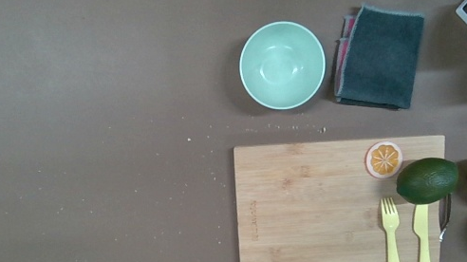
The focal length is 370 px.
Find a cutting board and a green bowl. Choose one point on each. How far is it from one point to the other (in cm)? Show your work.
Cutting board: at (309, 228), depth ≈ 59.3 cm
Green bowl: at (282, 61), depth ≈ 55.1 cm
Offset across the image ≈ 26.3 cm
Depth offset = 59.3 - 55.1 = 4.2 cm
Straight-line distance = sqrt(offset across the image^2 + depth offset^2) = sqrt(26.3^2 + 4.2^2) = 26.6 cm
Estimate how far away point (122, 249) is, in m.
0.621
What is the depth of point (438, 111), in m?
0.571
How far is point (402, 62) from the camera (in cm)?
54.5
